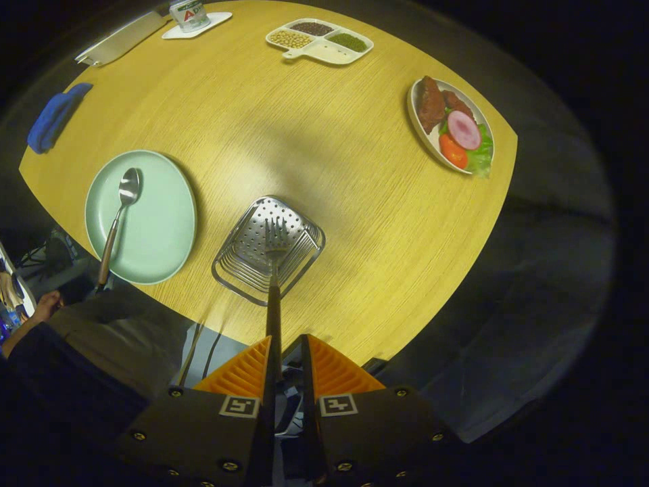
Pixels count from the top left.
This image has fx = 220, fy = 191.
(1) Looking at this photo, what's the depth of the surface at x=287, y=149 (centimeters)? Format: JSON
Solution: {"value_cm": 26.0}
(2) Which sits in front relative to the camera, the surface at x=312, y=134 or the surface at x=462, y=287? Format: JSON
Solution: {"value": "surface at x=312, y=134"}
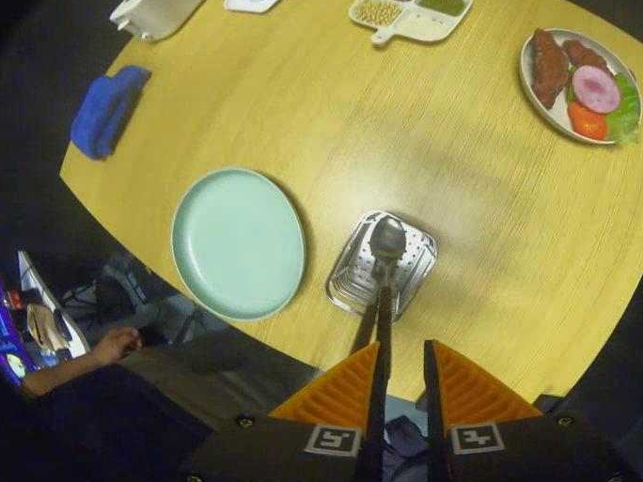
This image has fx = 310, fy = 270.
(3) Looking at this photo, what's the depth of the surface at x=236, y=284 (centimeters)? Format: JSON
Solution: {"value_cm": 41.2}
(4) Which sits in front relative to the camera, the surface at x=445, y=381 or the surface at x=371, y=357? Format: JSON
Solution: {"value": "surface at x=445, y=381"}
